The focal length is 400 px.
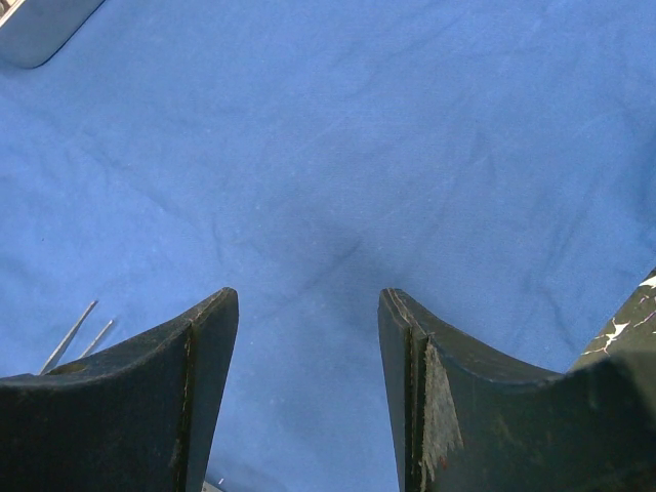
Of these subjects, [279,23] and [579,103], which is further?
[279,23]

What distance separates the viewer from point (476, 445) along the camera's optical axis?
2.40 inches

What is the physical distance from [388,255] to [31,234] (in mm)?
255

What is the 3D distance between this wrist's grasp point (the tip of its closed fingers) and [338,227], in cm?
11.2

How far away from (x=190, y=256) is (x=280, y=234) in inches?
2.51

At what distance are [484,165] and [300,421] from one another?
19.5cm

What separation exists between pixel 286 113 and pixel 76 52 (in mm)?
167

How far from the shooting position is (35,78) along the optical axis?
29.4cm

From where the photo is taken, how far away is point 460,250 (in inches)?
9.62

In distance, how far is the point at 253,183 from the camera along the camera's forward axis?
10.46 inches

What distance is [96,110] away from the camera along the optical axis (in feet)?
0.938

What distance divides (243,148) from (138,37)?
116 mm

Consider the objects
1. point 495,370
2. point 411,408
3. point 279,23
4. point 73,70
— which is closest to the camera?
point 495,370

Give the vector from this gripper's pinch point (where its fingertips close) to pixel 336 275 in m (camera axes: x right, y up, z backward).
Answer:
(0.013, 0.001, -0.105)

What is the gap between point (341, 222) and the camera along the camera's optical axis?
10.07 inches

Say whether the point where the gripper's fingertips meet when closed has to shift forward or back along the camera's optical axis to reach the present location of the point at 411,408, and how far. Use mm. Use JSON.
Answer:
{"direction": "back", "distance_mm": 52}

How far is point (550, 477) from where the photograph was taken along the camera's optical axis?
4.6cm

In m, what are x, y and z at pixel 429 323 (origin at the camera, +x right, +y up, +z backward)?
(0.026, -0.019, -0.104)

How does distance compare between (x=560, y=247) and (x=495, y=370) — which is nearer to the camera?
(x=495, y=370)

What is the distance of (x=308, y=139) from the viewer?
0.262 meters

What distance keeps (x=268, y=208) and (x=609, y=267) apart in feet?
0.683

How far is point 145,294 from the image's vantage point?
0.273 m

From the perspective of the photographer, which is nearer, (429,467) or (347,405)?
(429,467)

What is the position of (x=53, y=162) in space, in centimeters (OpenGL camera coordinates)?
(-19.9, 6.3, -28.8)

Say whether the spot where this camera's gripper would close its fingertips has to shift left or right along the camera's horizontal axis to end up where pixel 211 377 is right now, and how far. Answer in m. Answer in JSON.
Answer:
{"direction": "left", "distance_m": 0.024}

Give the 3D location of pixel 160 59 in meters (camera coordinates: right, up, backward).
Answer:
(-0.118, 0.133, -0.281)

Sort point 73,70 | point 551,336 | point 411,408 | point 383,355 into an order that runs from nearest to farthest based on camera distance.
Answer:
1. point 411,408
2. point 383,355
3. point 551,336
4. point 73,70
